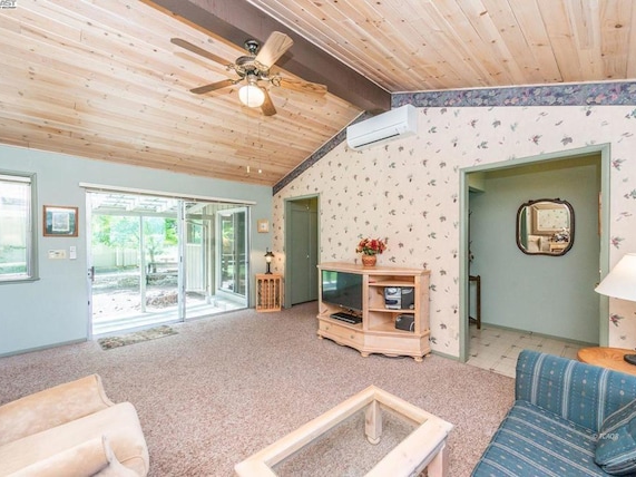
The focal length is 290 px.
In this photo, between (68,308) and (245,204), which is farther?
(245,204)

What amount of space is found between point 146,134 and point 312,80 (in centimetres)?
226

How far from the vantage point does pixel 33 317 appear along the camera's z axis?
11.8ft

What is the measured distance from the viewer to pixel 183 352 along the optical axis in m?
3.53

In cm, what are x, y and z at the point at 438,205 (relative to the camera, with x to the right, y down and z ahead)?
(142, -39, 342)

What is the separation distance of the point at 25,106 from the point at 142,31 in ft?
5.33

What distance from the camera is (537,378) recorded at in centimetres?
174

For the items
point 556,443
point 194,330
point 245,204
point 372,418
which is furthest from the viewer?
point 245,204

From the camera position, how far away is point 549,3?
160 centimetres

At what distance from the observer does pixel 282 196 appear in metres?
5.74

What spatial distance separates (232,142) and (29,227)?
2735mm

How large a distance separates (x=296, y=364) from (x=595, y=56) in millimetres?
3602

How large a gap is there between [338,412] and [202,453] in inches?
39.2

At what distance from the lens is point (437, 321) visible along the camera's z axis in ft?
11.2

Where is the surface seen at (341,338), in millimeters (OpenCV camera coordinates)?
(299, 1276, 3711)

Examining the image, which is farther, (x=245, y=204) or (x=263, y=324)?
(x=245, y=204)

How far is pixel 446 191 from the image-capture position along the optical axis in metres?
3.35

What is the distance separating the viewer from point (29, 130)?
3.24m

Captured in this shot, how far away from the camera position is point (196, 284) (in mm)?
5611

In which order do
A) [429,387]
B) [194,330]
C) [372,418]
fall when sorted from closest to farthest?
[372,418]
[429,387]
[194,330]

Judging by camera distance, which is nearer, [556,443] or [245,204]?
[556,443]

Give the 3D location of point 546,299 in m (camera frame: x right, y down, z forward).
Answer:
(3.11, 0.83, 3.94)

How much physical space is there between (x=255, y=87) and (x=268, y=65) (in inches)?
8.6
